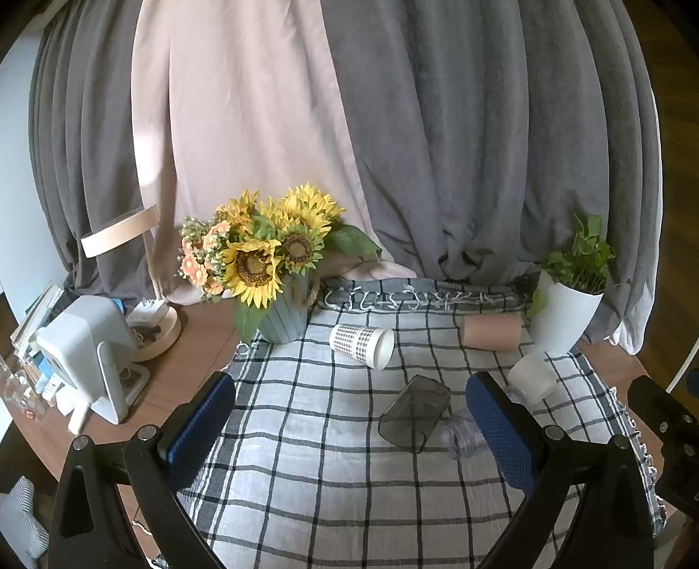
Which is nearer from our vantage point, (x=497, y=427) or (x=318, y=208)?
(x=497, y=427)

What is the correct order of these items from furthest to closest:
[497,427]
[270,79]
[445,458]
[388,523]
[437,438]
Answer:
[270,79] → [437,438] → [445,458] → [388,523] → [497,427]

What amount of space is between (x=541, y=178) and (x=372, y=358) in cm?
48.8

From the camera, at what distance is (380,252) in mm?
537

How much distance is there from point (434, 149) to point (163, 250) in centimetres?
66.6

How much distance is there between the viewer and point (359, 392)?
1.341 feet

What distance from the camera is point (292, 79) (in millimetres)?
389

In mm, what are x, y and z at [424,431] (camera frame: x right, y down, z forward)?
(103, 202, 337)

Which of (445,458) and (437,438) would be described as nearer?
(445,458)

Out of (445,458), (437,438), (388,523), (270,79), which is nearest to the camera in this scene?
(388,523)

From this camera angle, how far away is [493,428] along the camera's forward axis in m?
0.08

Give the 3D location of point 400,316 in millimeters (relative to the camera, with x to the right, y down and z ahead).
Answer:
(104, 65, 570)

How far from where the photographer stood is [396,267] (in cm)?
64.1

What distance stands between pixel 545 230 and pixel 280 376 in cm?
61.5

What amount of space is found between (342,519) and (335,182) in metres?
0.53

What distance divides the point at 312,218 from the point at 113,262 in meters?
0.66

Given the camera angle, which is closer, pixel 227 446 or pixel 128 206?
pixel 227 446

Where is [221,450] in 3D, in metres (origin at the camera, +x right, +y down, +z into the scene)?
(-0.178, 0.229, 0.309)

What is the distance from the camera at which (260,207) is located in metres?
0.39

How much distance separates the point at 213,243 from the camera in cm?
34.0

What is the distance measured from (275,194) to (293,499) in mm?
522

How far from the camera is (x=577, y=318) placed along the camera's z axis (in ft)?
1.22

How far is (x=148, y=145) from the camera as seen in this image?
449mm
